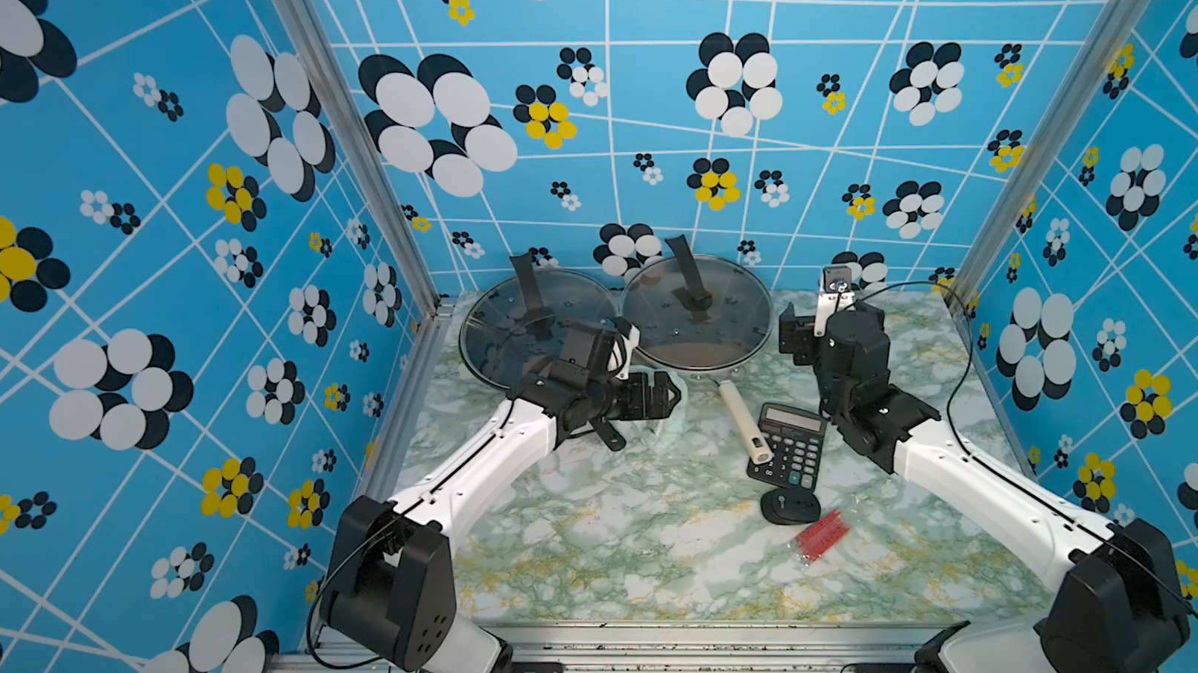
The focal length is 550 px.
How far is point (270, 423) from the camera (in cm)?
77.4
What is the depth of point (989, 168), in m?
1.008
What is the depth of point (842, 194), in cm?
107.4
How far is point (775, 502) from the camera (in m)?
0.896
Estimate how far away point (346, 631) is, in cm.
44.9
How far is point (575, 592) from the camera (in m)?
0.841
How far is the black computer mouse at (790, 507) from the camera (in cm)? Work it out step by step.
Actual size: about 10.4 cm
Opposite edges: (759, 507), (821, 507)
Apparent size = 821 - 759 = 62 px
Depth = focal length * actual size / apparent size = 550 * 10.4 / 62 = 92.3 cm
